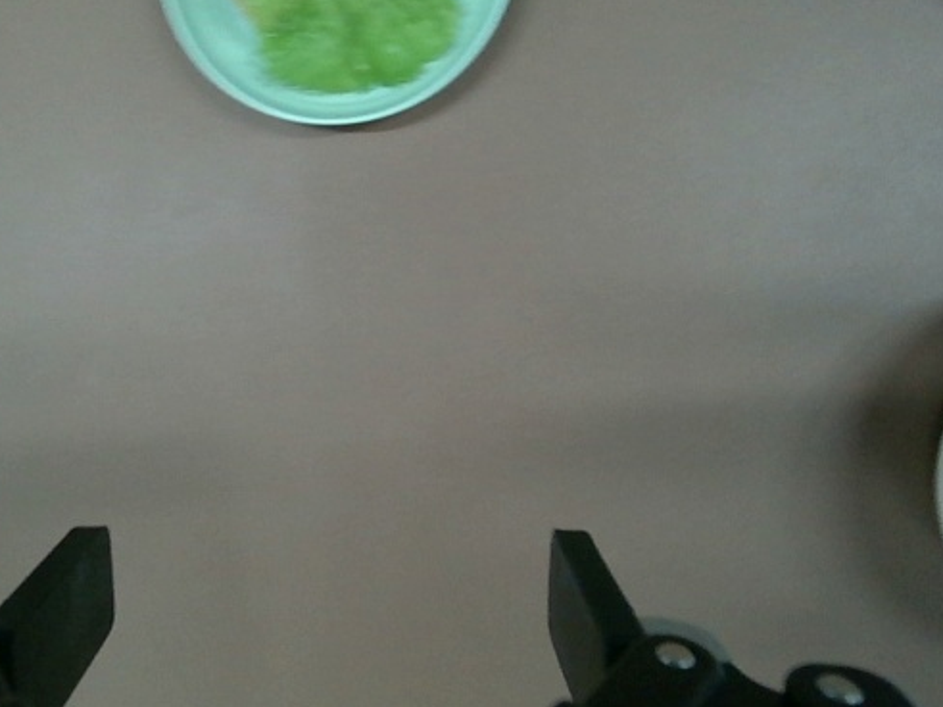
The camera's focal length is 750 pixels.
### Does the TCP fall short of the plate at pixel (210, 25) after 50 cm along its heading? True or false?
False

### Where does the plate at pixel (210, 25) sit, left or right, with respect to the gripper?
Hmm, left.

